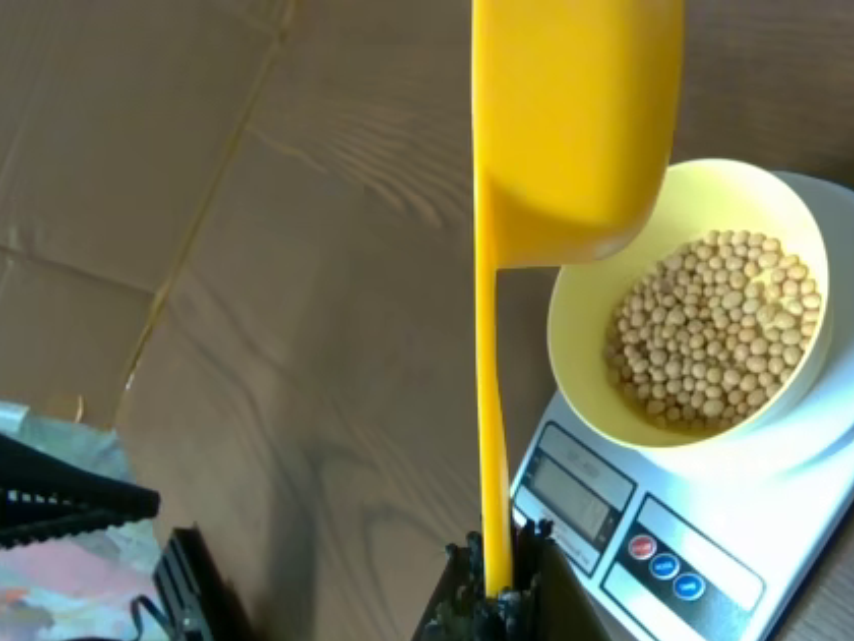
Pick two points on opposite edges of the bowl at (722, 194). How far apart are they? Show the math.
Physical size ≈ 11.6 cm
Edges: (586, 423), (810, 212)
Size in pixels = √((810 - 586)² + (423 - 212)²) = 308 px
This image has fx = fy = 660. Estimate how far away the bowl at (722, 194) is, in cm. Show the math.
Depth = focal length · physical size / size in pixels = 660 · 11.6 / 308 = 24.9 cm
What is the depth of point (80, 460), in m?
0.957
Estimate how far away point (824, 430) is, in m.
0.254
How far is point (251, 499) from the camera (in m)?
0.613
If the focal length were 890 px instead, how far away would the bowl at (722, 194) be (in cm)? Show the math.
Depth = focal length · physical size / size in pixels = 890 · 11.6 / 308 = 33.5 cm
